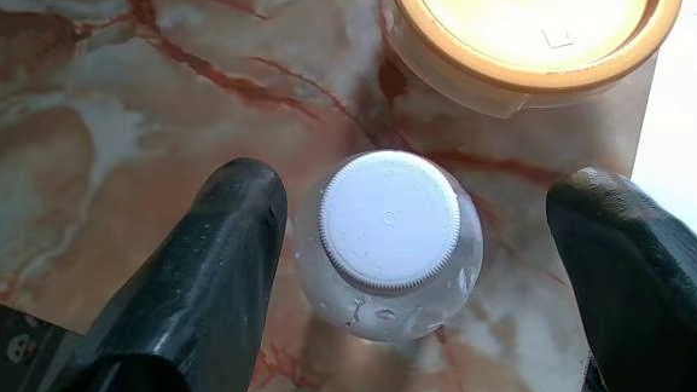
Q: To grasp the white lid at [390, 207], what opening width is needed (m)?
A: 0.028
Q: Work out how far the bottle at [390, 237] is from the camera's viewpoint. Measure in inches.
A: 3.8
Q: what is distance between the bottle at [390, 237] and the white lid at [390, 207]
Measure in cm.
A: 0.6
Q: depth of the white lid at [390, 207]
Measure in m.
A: 0.098
